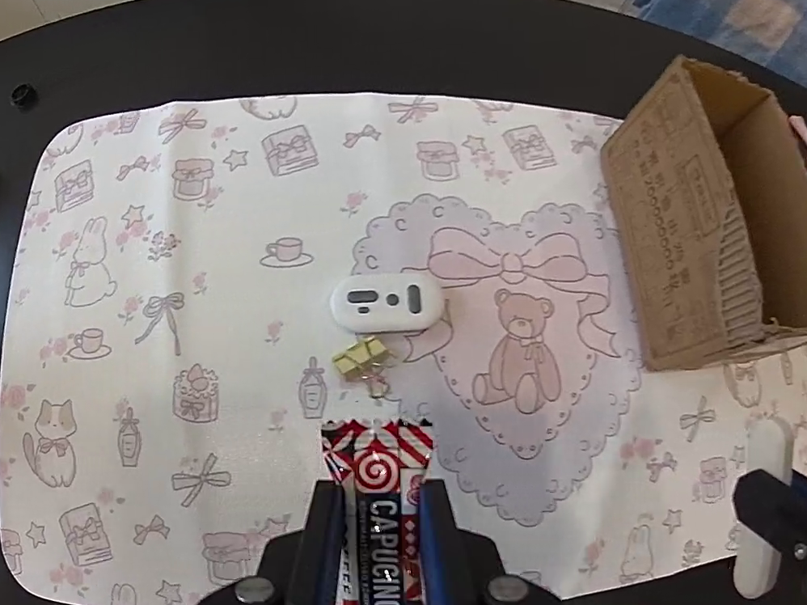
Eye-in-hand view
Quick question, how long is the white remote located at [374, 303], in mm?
~73 mm.
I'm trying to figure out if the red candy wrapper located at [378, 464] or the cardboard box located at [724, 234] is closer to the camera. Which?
The red candy wrapper.
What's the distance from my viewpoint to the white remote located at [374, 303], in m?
~0.317 m.
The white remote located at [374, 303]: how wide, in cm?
~3.9 cm.
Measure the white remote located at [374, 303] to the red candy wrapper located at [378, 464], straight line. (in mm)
~206 mm.
